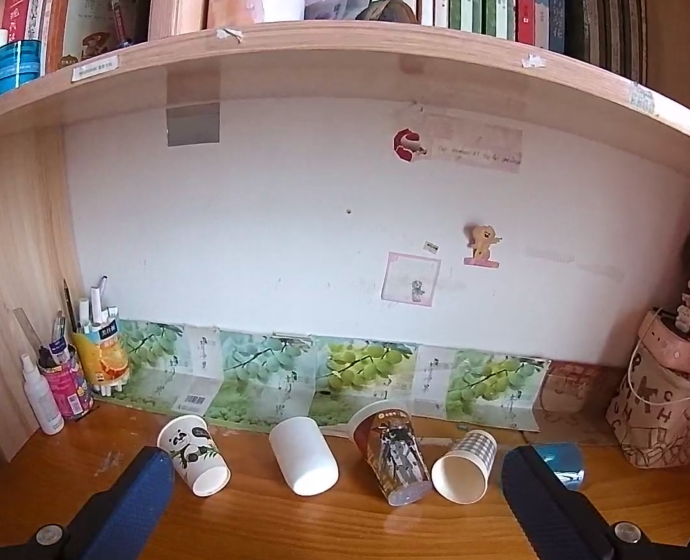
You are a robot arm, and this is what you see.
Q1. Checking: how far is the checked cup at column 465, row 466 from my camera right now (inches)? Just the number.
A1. 16.4

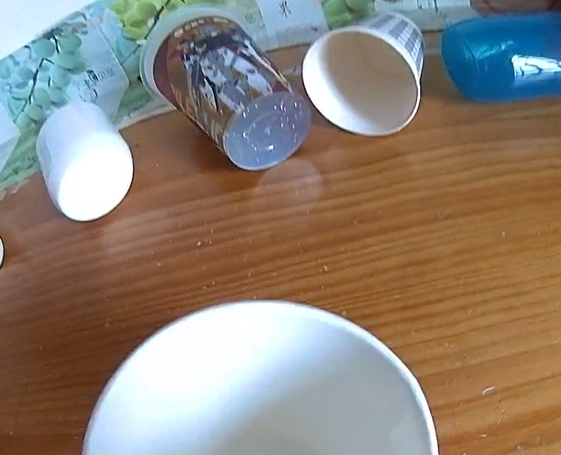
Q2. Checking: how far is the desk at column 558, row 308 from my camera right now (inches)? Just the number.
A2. 6.4

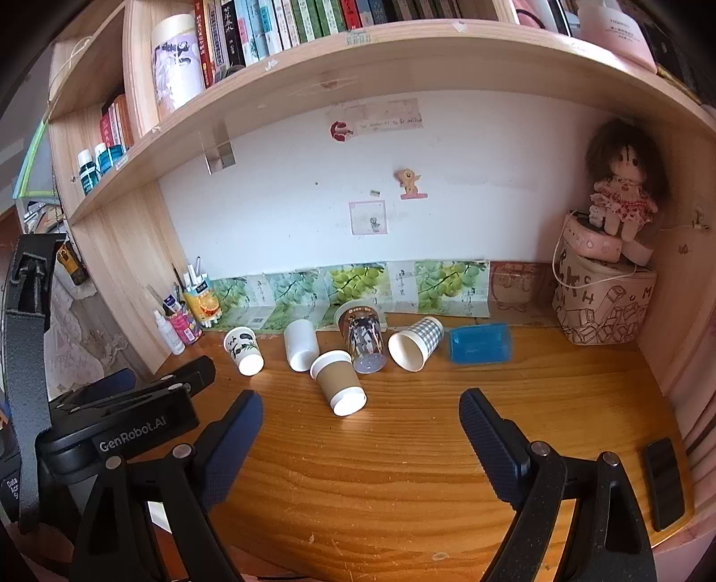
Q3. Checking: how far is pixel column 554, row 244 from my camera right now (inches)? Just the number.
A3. 17.8

